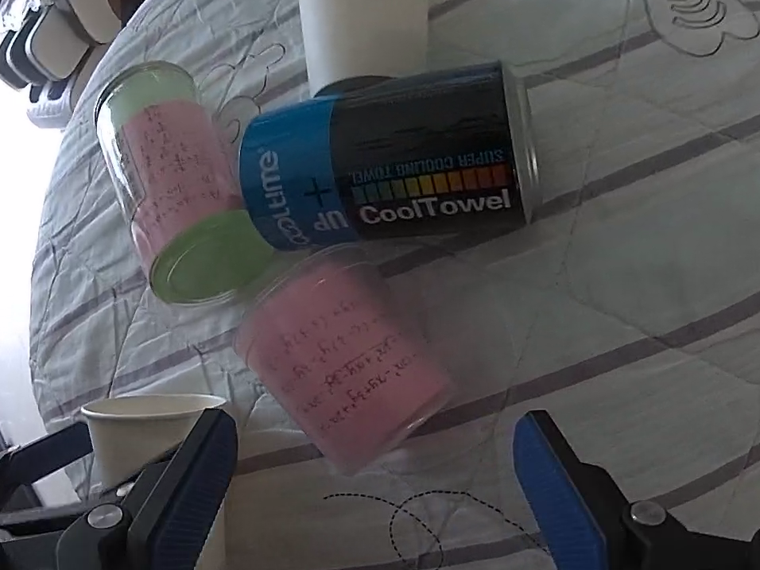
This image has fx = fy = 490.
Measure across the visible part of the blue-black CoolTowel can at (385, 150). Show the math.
True size ≈ 5.9 cm
Edge pixels: (376, 83), (397, 237)
Size in pixels = √((397 − 376)² + (237 − 83)²) = 155 px
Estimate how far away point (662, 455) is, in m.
0.159
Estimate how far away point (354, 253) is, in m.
0.178
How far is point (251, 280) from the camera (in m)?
0.244
